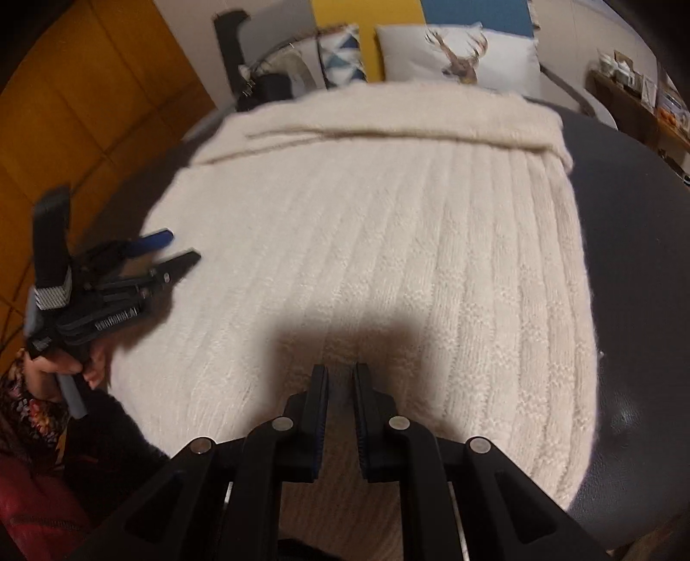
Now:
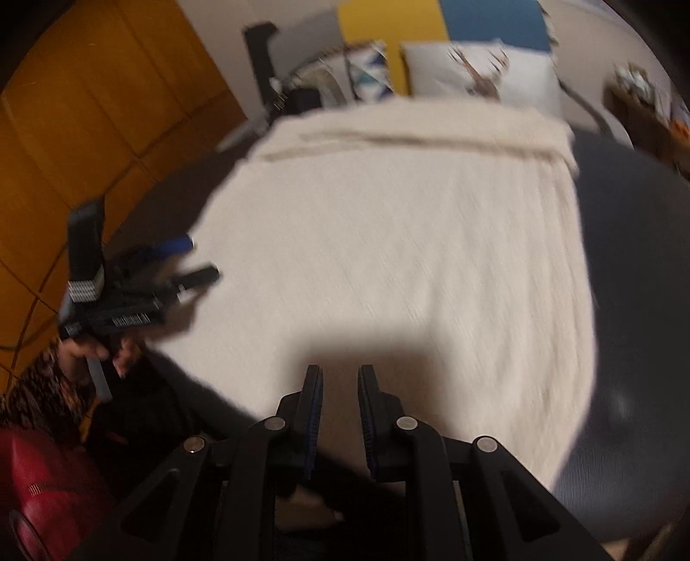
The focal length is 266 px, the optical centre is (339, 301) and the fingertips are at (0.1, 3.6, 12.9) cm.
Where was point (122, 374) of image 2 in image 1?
[94, 389]
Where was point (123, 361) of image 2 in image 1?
[94, 374]
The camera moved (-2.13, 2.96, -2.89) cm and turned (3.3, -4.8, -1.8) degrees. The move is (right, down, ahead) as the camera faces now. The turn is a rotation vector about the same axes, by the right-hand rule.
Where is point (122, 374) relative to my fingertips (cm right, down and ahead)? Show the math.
Match in image 1: (94, 389)
Lens distortion: too large to triangulate
Depth by eye ~ 21.1 cm
Right of the camera ~ -23.9 cm
Down from the camera ~ 8.0 cm
From the fingertips = (right, down, depth) - fingertips = (-23.9, 8.0, 21.1) - (0.1, 3.6, 12.9) = (-24.0, 4.4, 8.2) cm
If I closed now, would that point be between the fingertips? no
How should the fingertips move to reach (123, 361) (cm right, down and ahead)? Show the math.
Match in image 1: (94, 374)
Lens distortion: too large to triangulate
Depth by eye ~ 20.9 cm
Right of the camera ~ -23.2 cm
Down from the camera ~ 6.4 cm
From the fingertips = (right, down, depth) - fingertips = (-23.2, 6.4, 20.9) - (0.1, 3.6, 12.9) = (-23.3, 2.8, 8.0) cm
If I closed now, would that point be between the fingertips? no
